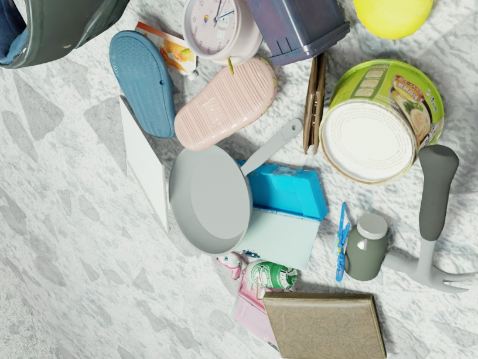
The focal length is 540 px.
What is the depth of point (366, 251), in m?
0.81
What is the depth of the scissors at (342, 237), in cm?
86.1
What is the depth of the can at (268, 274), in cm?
104.4
